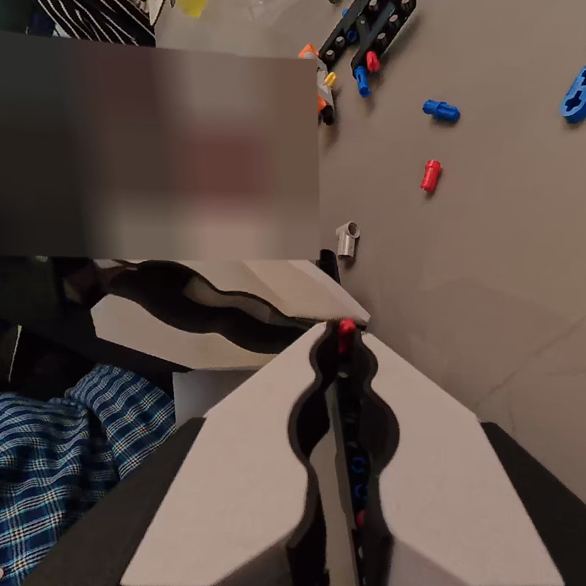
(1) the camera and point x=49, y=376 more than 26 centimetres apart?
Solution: yes
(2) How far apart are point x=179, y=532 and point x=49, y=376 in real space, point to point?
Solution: around 56.0 centimetres
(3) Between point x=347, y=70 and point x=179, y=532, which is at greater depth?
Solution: point x=347, y=70
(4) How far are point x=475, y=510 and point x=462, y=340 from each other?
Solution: around 8.0 centimetres
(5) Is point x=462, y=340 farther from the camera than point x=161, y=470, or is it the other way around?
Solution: point x=462, y=340
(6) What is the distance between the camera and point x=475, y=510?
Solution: around 6.6 centimetres
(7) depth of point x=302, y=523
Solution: around 6.7 centimetres
